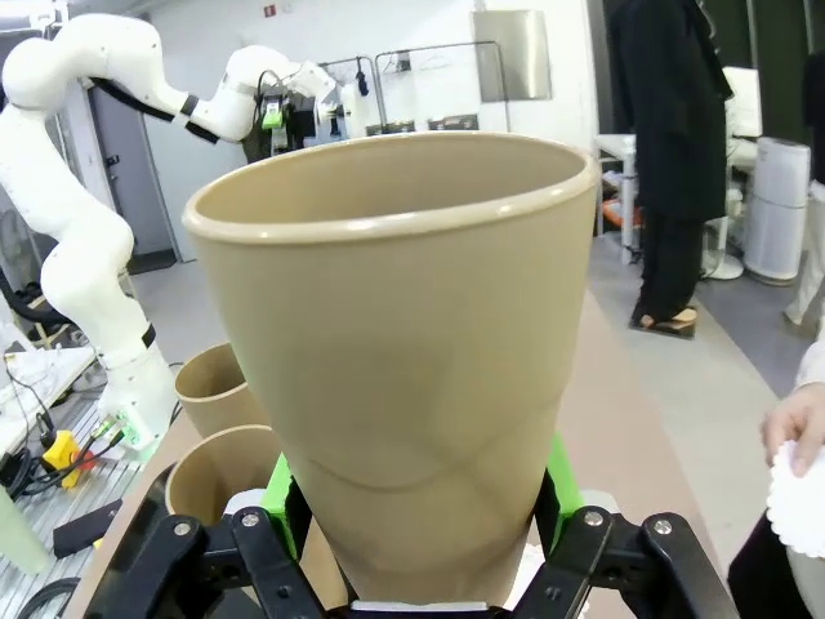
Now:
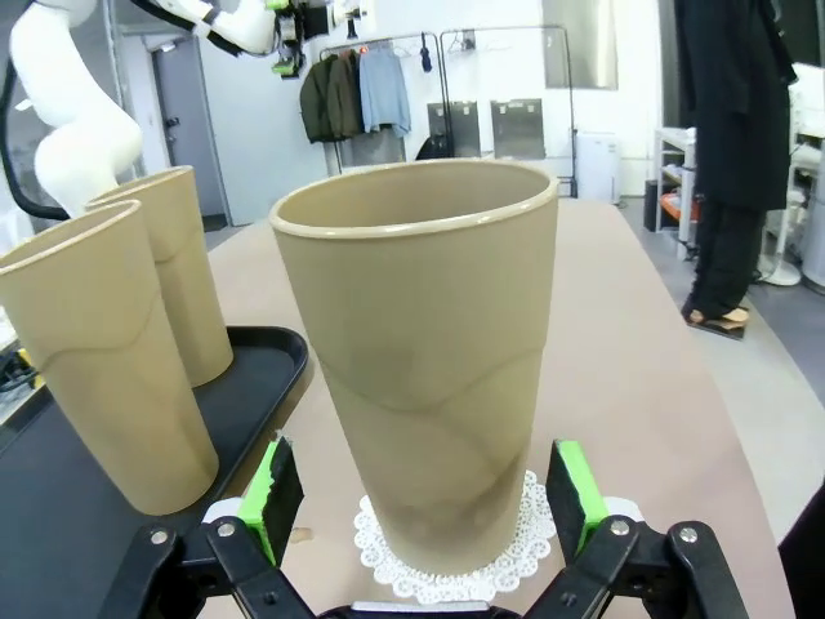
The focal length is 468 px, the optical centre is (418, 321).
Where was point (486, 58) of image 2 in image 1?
[421, 78]
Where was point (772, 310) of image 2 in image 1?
[719, 305]
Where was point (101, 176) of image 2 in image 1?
[106, 286]
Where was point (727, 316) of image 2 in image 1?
[676, 317]
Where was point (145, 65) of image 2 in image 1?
[81, 103]
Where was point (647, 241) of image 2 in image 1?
[591, 247]
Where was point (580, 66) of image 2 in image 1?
[514, 79]
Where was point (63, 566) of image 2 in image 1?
out of view
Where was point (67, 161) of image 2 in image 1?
[73, 277]
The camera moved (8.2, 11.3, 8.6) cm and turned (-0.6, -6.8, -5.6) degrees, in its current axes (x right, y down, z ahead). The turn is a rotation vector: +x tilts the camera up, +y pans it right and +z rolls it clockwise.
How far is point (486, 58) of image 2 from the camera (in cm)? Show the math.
In image 1: (421, 78)
Lens distortion: too large to triangulate
Depth by eye ≈ 318.0 cm
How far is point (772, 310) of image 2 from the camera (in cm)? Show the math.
In image 1: (719, 305)
Lens distortion: too large to triangulate
Depth by eye ≈ 180.8 cm
